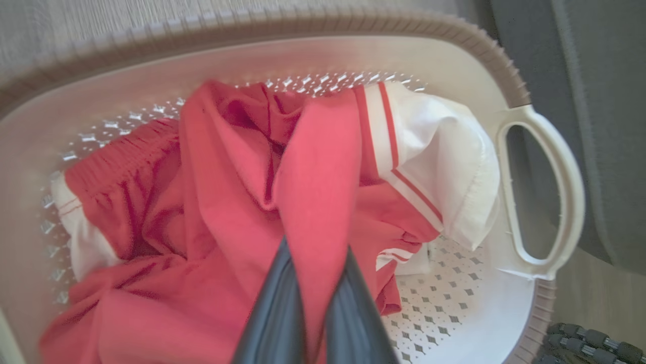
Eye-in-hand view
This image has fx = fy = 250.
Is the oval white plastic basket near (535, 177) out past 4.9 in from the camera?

yep

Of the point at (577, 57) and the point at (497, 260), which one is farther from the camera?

That would be the point at (577, 57).

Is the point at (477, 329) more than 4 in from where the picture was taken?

yep

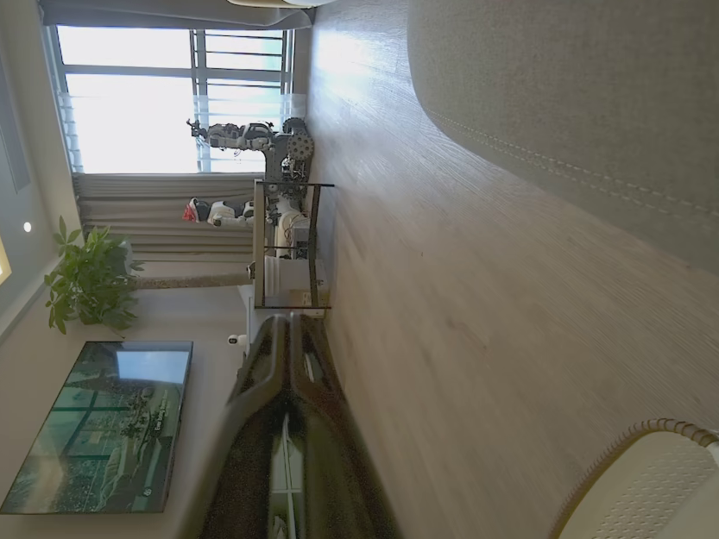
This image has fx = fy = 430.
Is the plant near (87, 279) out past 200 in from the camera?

nope

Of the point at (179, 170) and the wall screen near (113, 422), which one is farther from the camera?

That would be the point at (179, 170).

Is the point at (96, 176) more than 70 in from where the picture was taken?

yep

